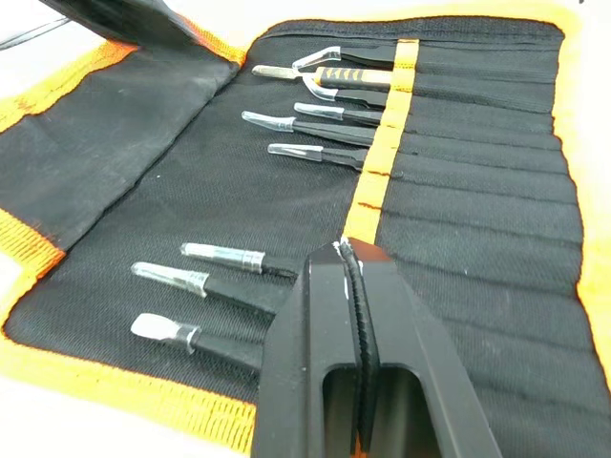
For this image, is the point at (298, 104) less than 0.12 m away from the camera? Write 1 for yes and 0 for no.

0

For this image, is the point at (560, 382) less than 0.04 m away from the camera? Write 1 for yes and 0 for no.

0

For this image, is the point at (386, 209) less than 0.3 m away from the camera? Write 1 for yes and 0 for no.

1

